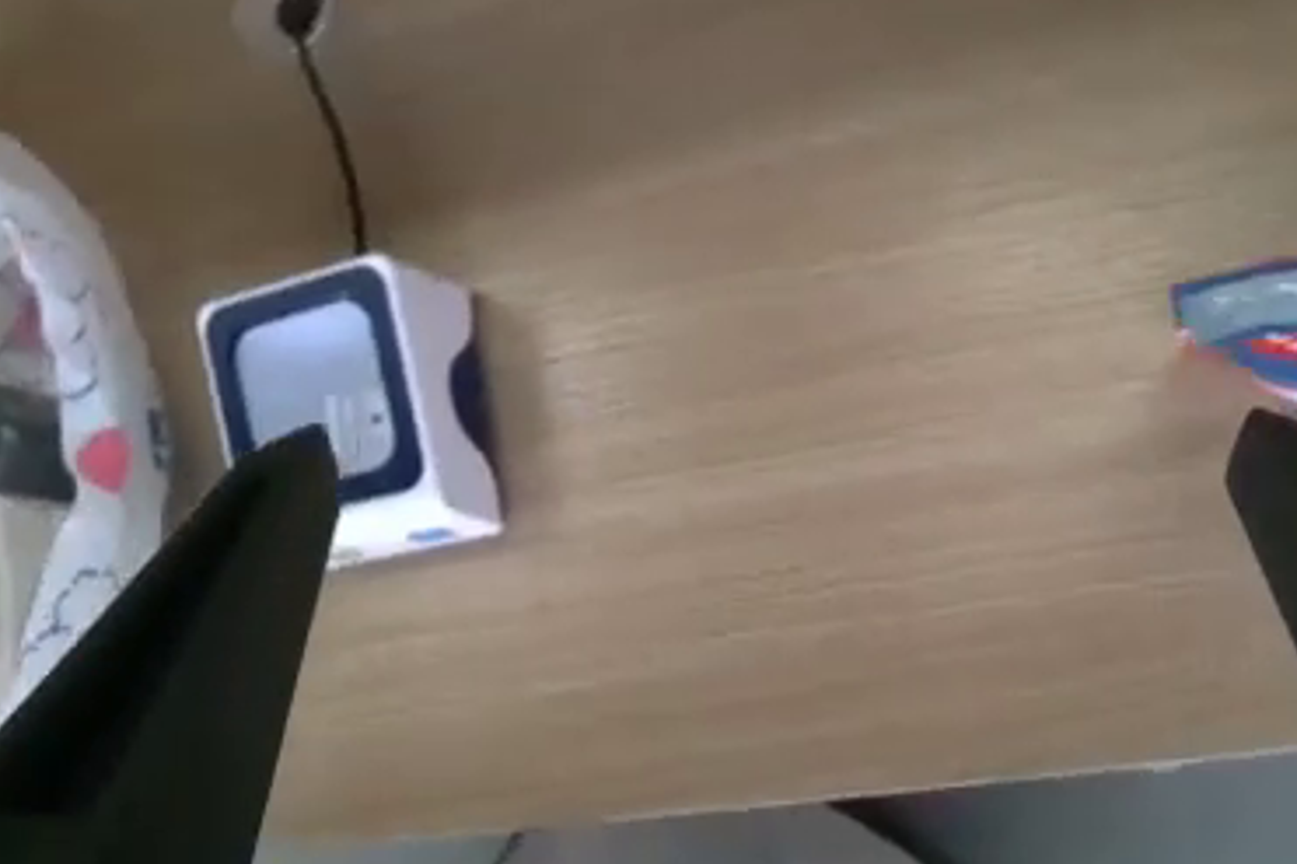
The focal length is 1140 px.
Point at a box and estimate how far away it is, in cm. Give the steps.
Position in the image: (337, 348)
Edge pixels: (223, 437), (484, 385)
Apparent span = sqrt((484 - 223)^2 + (437 - 385)^2) = 266 px
Actual span: about 10.9 cm
Distance from the camera = focal length * actual span / apparent span = 1140 * 10.9 / 266 = 46.7 cm
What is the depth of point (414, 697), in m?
0.502
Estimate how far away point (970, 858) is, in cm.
115.2
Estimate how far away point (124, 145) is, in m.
0.575
